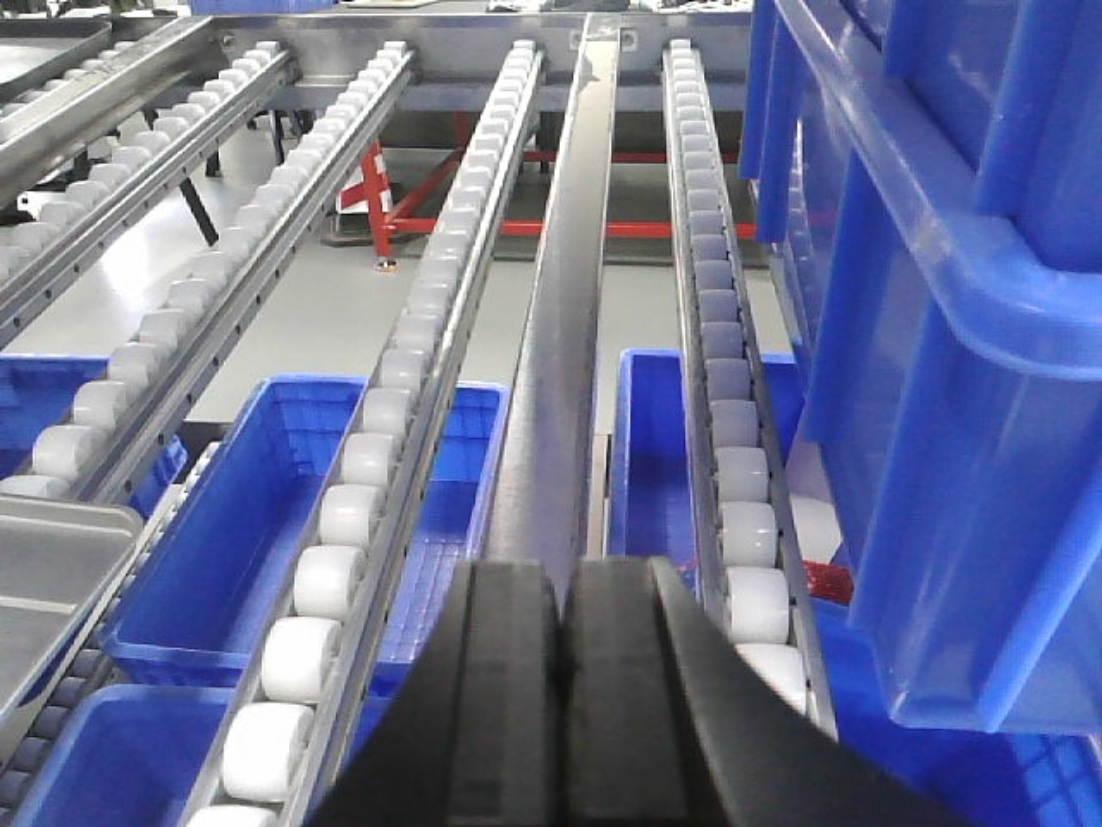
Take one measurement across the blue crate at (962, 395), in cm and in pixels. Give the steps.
Physical span: about 22.5 cm
Edge pixels: (877, 49), (1044, 730)
Span in pixels = sqrt((1044 - 877)^2 + (730 - 49)^2) = 701 px
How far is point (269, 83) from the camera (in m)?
0.86
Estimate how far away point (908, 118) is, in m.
0.25
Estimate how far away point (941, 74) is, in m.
0.25
